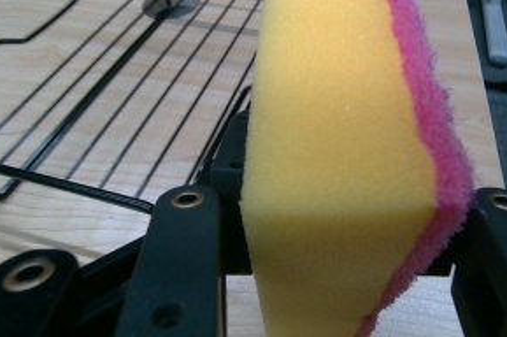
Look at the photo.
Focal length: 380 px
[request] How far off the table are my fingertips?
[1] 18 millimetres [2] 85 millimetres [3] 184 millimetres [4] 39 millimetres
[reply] [2] 85 millimetres
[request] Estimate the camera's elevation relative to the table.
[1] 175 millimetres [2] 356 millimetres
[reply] [1] 175 millimetres
